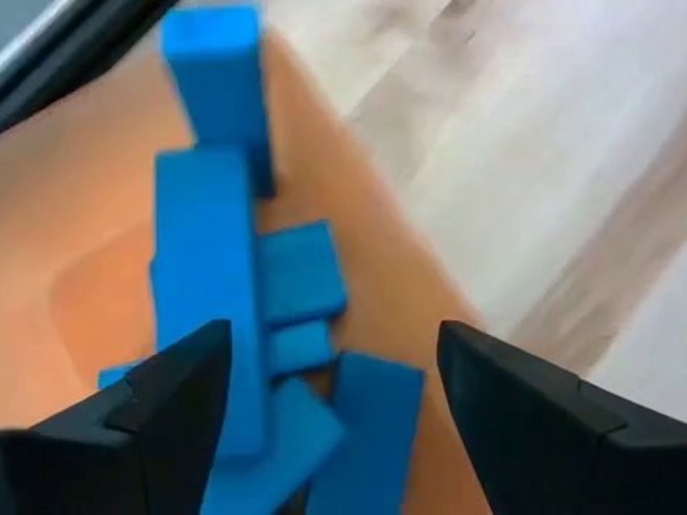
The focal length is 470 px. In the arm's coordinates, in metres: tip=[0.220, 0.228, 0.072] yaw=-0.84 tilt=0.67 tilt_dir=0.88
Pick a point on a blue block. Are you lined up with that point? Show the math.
Blue block: at (211, 35)
Spot straight below the gripper: (344, 364)
Offset right in the image ≈ -0.030 m
Offset up in the image ≈ 0.078 m
Image right, in the arm's axes = (cos(yaw), sin(yaw)) = (cos(-0.84), sin(-0.84)) = (0.667, -0.745)
Image up, in the arm's axes = (-sin(yaw), cos(yaw)) = (0.745, 0.667)
Move = offset right × image right + offset up × image up = -0.030 × (0.667, -0.745) + 0.078 × (0.745, 0.667) = (0.038, 0.074) m
New position = tip + move = (0.220, 0.228) + (0.038, 0.074) = (0.258, 0.302) m
Distance to move = √(0.038² + 0.074²) = 0.083 m
Lined up (within 0.02 m)? 0.083 ≥ 0.02, so no
